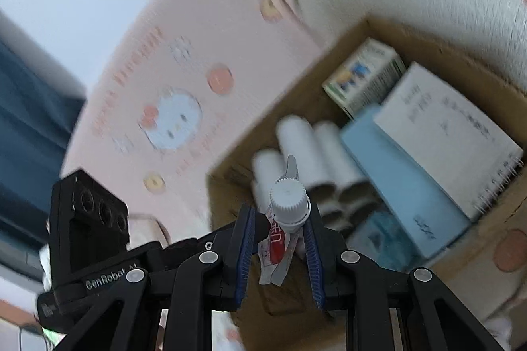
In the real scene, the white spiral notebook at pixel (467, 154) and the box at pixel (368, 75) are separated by 13.4 centimetres, point to point.
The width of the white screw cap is 1.6 centimetres.
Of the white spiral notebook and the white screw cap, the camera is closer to the white screw cap.
